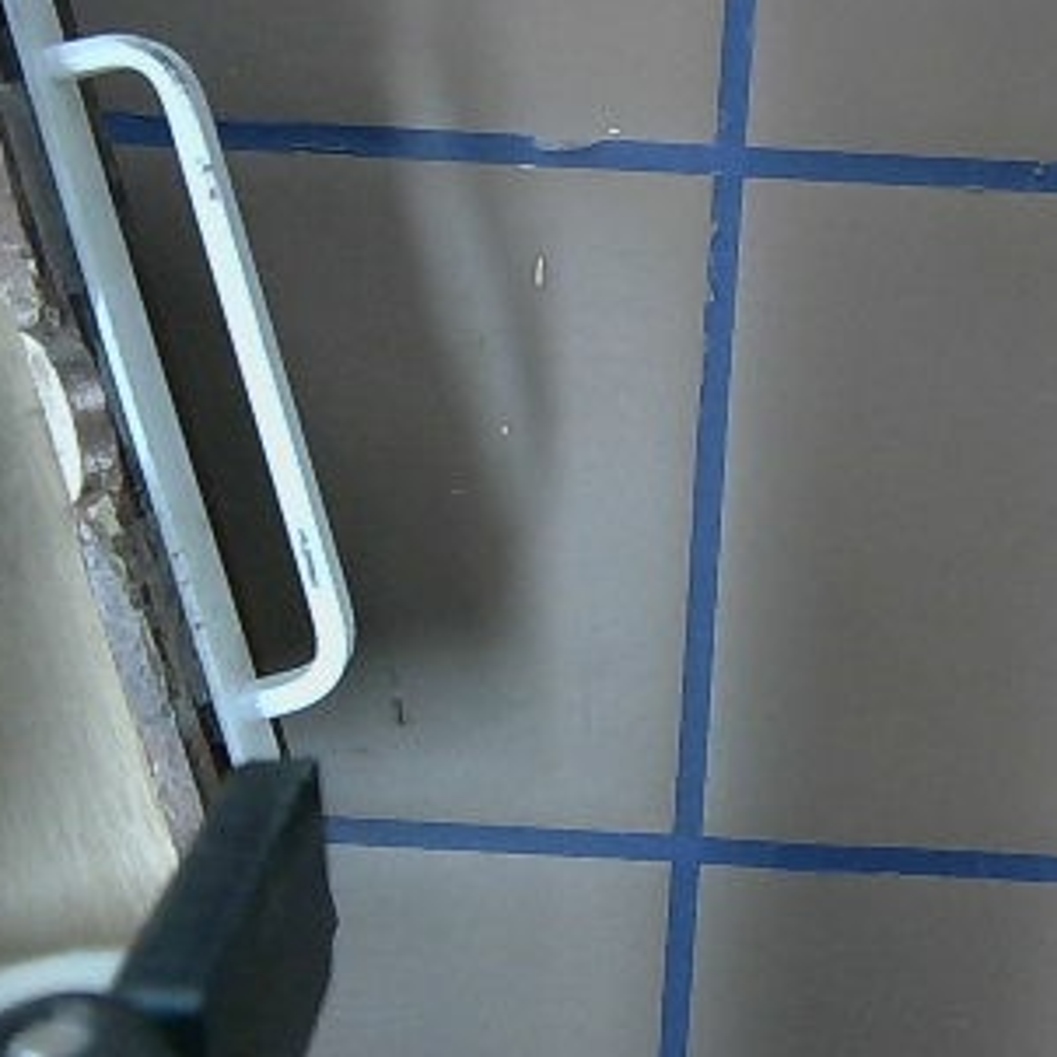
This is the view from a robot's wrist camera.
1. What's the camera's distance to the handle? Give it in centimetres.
36.6 cm
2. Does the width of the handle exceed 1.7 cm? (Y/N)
Y
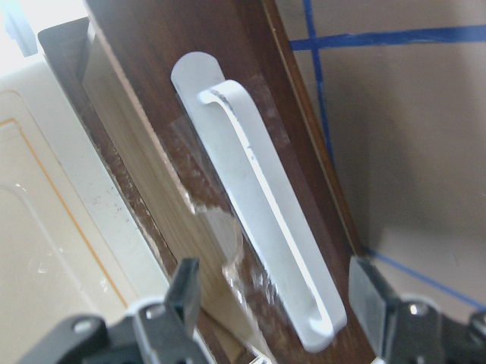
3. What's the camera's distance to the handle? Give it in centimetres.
21.4 cm
